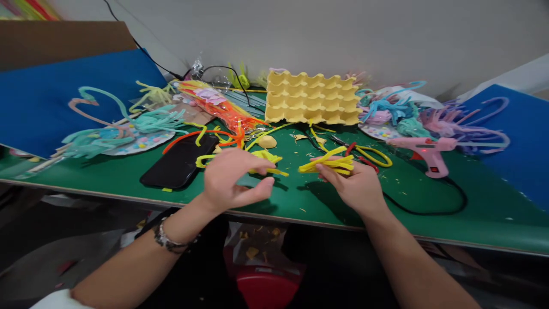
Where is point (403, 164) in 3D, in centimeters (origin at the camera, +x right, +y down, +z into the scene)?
(30.7, 3.2, 31.3)

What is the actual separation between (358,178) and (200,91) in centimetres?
44.8

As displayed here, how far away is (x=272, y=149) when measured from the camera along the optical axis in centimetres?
31.7

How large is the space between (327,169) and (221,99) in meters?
0.341

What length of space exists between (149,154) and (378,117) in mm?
566

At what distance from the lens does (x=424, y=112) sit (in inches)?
15.15

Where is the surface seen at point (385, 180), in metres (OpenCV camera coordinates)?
(0.224, 0.068, 0.264)

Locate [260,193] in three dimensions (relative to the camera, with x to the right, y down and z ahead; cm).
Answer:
(-0.9, 5.0, 13.0)

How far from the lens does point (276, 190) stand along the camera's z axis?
0.241m

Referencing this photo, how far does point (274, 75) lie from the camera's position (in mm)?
399

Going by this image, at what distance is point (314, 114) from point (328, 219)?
32.7 centimetres

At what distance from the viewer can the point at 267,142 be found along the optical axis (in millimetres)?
317

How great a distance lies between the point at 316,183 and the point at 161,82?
60.0 cm

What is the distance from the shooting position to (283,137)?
35.0cm

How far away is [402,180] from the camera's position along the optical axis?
27.9 centimetres

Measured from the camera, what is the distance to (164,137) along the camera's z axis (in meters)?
0.315

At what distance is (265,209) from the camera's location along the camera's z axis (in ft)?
0.713
